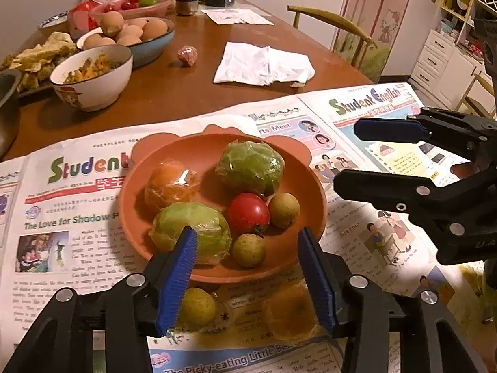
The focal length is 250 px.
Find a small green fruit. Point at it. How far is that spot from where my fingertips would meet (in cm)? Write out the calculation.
Where the fingertips would meet: pixel (245, 238), depth ≈ 13.1 cm
Small green fruit: pixel (249, 250), depth ≈ 15.8 cm
Ahead = object depth − fingertip depth = 15.8 − 13.1 = 2.7 cm
Right of the fingertips ≈ 0.3 cm
Down from the fingertips ≈ 1.5 cm
Distance = √(ahead² + right² + down²) = √(2.7² + 0.3² + 1.5²) = 3.1 cm
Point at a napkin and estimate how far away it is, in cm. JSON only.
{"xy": [245, 63], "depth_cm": 39.5}
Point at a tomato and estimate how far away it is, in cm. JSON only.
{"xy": [247, 215], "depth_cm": 17.4}
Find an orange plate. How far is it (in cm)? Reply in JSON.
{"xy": [199, 151], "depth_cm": 22.4}
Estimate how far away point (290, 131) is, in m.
0.286
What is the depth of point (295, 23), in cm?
114.9
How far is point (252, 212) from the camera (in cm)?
17.5
